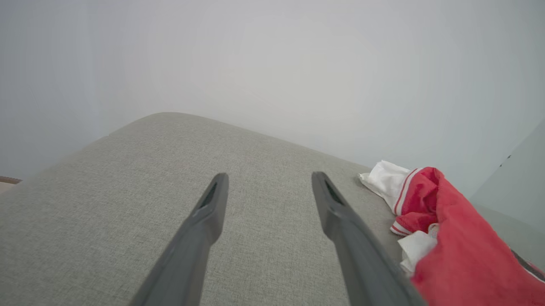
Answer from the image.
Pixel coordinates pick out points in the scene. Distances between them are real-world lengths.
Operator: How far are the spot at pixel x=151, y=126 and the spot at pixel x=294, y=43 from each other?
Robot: 38.5 centimetres
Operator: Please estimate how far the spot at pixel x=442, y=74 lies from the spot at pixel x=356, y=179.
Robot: 44.3 centimetres
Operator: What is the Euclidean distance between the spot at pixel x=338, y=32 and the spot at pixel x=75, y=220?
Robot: 60.0 centimetres
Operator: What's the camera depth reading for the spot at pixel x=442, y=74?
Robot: 55.4 centimetres
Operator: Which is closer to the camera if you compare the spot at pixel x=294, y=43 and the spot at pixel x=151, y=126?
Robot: the spot at pixel x=151, y=126
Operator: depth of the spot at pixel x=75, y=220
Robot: 20.7 centimetres
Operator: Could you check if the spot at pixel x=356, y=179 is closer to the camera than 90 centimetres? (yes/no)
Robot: yes
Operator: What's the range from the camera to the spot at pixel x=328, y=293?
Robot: 21.0 centimetres
